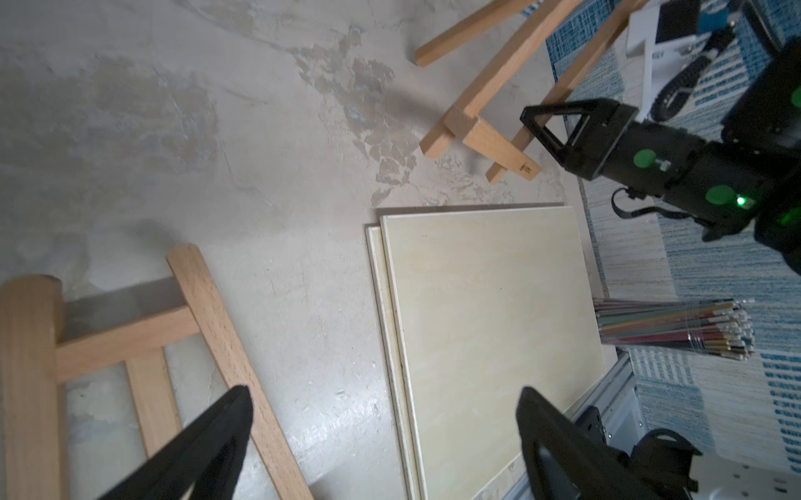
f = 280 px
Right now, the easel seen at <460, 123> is 206 millimeters from the gripper tips.
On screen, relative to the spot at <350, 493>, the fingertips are higher.
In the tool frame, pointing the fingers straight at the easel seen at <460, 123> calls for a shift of 60 millimeters to the right and 66 millimeters up.
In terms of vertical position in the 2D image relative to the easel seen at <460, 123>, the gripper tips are further down.
